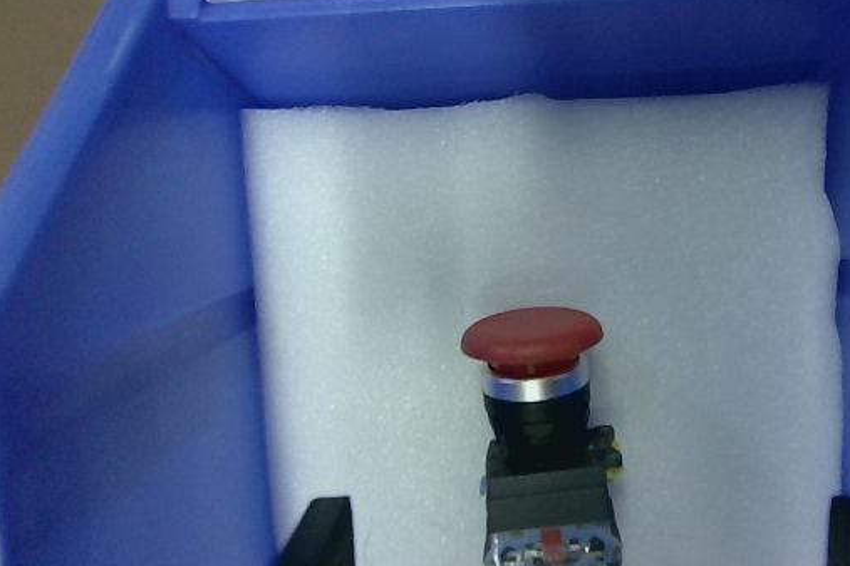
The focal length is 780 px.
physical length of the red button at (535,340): 3.6 cm
